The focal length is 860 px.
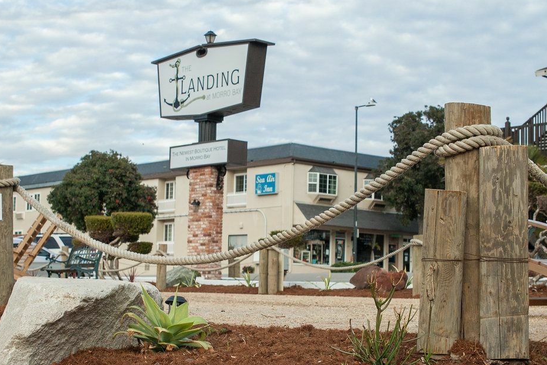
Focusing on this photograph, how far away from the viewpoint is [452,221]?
13.4 ft

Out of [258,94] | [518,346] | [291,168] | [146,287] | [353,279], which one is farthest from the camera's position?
[291,168]

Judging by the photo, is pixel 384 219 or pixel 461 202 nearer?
pixel 461 202

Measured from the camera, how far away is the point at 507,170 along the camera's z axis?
4113 millimetres

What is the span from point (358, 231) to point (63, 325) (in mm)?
39626

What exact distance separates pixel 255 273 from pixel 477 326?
17754mm

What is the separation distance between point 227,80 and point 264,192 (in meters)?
19.7

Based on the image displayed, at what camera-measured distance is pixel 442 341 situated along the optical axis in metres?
4.09

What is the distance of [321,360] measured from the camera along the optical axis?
165 inches

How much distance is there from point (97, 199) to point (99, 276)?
2775 cm

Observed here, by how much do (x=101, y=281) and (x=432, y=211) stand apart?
6.00 ft

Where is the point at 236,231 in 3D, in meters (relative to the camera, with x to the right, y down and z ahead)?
(-1.96, 2.61, 45.41)

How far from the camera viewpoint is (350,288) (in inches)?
578

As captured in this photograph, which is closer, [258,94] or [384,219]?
[258,94]

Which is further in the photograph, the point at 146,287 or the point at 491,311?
the point at 146,287

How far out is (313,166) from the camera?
44025 mm

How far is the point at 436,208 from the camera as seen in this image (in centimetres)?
409

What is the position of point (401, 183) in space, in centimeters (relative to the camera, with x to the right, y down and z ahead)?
(671, 8, 4488)

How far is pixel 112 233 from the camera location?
85.6 feet

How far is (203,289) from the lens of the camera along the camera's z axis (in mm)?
14929

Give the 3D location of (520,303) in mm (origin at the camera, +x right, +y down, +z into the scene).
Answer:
(1171, 572, 4025)

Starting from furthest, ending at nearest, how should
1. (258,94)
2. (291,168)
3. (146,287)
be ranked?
(291,168)
(258,94)
(146,287)

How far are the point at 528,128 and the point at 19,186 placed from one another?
2468cm
